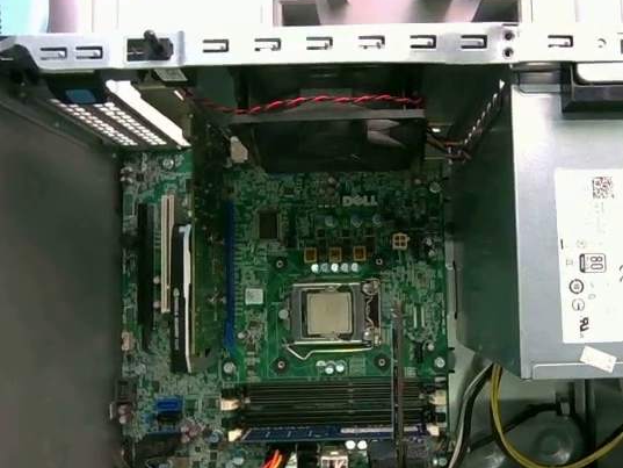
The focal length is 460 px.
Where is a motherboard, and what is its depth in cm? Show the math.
Position in the image: (282, 293)
Endpoints: (123, 296), (445, 310)
Span in pixels = sqrt((445 - 123)^2 + (310 - 296)^2) = 322 px
Actual span: about 24.2 cm
Depth = focal length * actual span / span in pixels = 460 * 24.2 / 322 = 34.6 cm
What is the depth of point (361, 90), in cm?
20.6
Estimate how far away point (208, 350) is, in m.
0.306
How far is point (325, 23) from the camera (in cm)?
36.0
